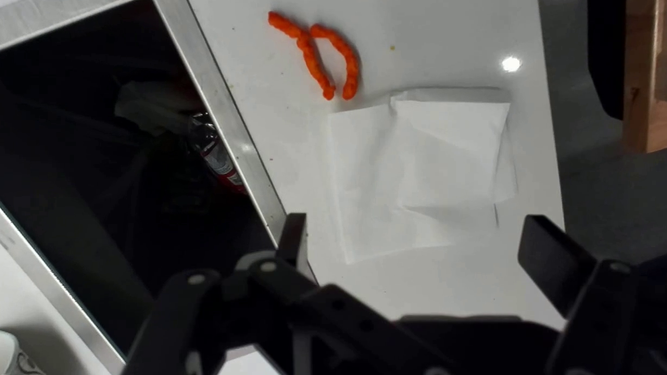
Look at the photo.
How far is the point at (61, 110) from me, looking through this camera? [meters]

approximately 0.499 m

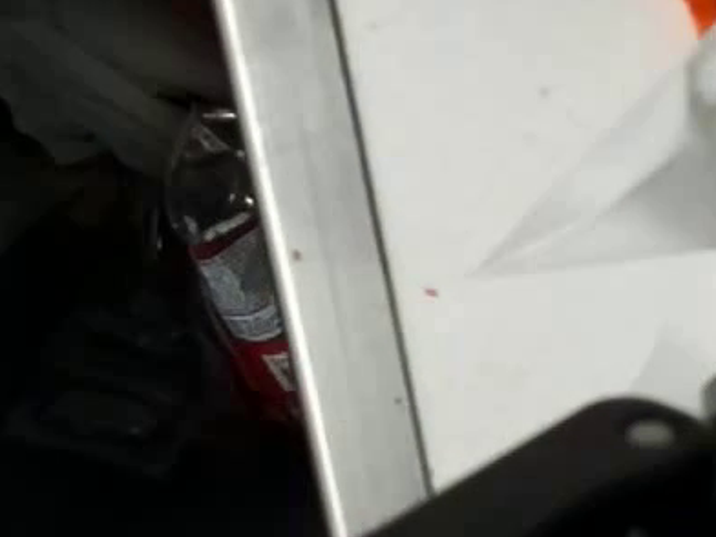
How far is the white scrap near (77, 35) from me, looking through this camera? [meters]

approximately 0.554 m

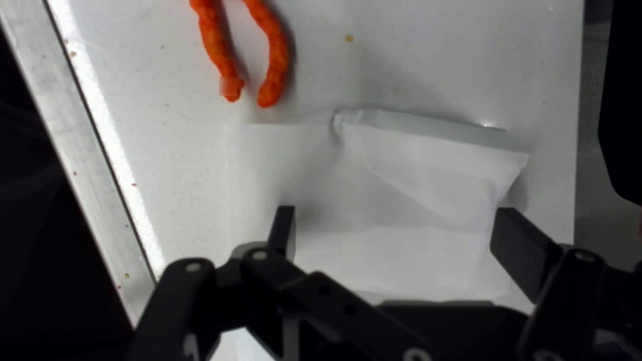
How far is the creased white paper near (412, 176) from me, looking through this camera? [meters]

approximately 0.163 m

